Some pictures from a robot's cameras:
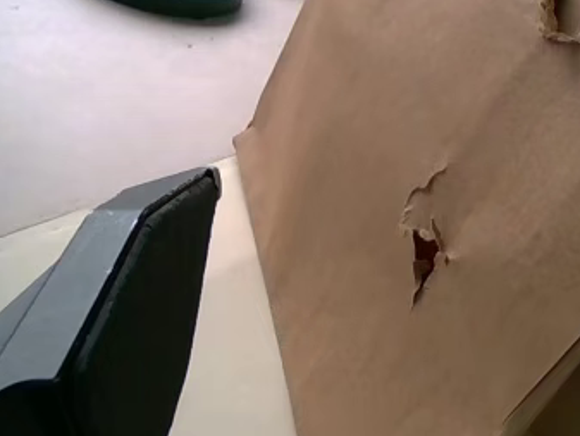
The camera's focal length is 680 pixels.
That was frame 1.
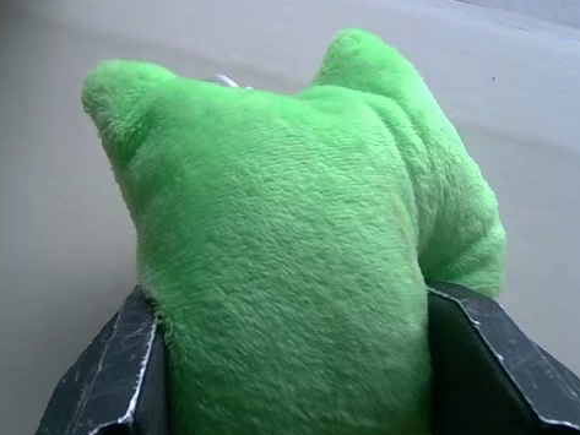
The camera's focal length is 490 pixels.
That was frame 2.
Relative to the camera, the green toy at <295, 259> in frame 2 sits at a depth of 70 millimeters.
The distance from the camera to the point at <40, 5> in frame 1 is 371 millimeters.
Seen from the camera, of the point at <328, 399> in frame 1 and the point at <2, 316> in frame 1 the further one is the point at <328, 399> in frame 1.
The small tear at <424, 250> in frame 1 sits 166 millimeters from the camera.
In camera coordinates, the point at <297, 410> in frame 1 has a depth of 202 millimeters.
